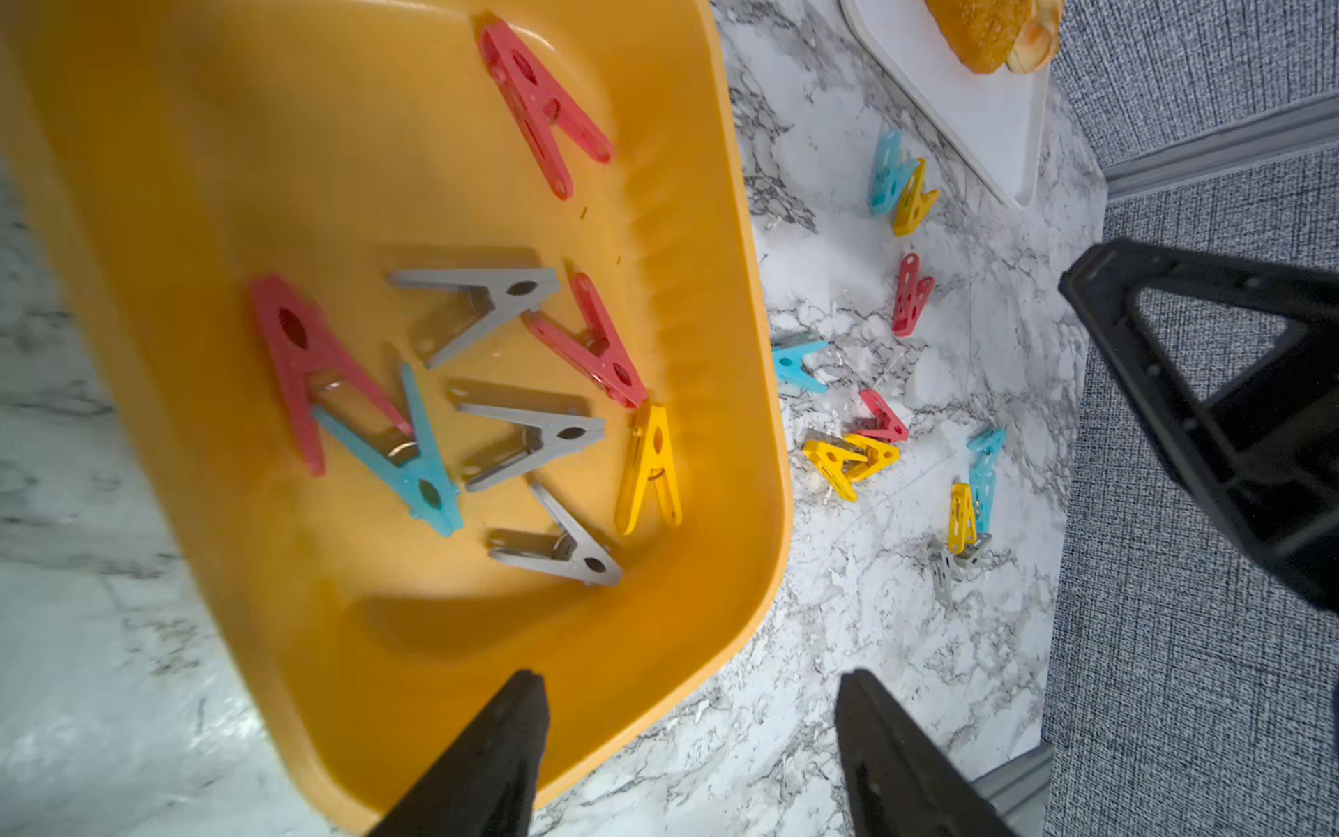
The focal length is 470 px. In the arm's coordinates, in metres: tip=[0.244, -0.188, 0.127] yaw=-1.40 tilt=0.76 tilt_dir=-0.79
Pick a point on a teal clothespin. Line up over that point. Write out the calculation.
Teal clothespin: pixel (420, 480)
Where the gripper would land: (514, 554)
Offset right in the image ≈ -0.030 m
Offset up in the image ≈ 0.031 m
Image right, in the arm's axes = (cos(yaw), sin(yaw)) = (cos(-1.40), sin(-1.40)) = (0.170, -0.985)
Image up, in the arm's axes = (-sin(yaw), cos(yaw)) = (0.985, 0.170)
Move = offset right × image right + offset up × image up = -0.030 × (0.170, -0.985) + 0.031 × (0.985, 0.170) = (0.025, 0.035) m
Target = tip + move = (0.244, -0.188) + (0.025, 0.035) = (0.269, -0.153) m
Length of the move = √(0.025² + 0.035²) = 0.043 m
Already lined up (within 0.02 m)? 0.043 ≥ 0.02, so no
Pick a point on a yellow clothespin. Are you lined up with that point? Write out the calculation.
Yellow clothespin: pixel (653, 451)
Where the gripper would land: (514, 554)
Offset right in the image ≈ 0.060 m
Offset up in the image ≈ 0.032 m
Image right, in the arm's axes = (cos(yaw), sin(yaw)) = (cos(-1.40), sin(-1.40)) = (0.170, -0.985)
Image up, in the arm's axes = (-sin(yaw), cos(yaw)) = (0.985, 0.170)
Move = offset right × image right + offset up × image up = 0.060 × (0.170, -0.985) + 0.032 × (0.985, 0.170) = (0.042, -0.054) m
Target = tip + move = (0.244, -0.188) + (0.042, -0.054) = (0.286, -0.242) m
Length of the move = √(0.042² + (-0.054)²) = 0.068 m
Lined up (within 0.02 m)? 0.068 ≥ 0.02, so no
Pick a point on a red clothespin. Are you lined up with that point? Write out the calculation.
Red clothespin: pixel (541, 106)
Where the gripper would land: (514, 554)
Offset right in the image ≈ 0.014 m
Offset up in the image ≈ 0.155 m
Image right, in the arm's axes = (cos(yaw), sin(yaw)) = (cos(-1.40), sin(-1.40)) = (0.170, -0.985)
Image up, in the arm's axes = (-sin(yaw), cos(yaw)) = (0.985, 0.170)
Move = offset right × image right + offset up × image up = 0.014 × (0.170, -0.985) + 0.155 × (0.985, 0.170) = (0.155, 0.013) m
Target = tip + move = (0.244, -0.188) + (0.155, 0.013) = (0.399, -0.175) m
Length of the move = √(0.155² + 0.013²) = 0.156 m
Lined up (within 0.02 m)? 0.156 ≥ 0.02, so no
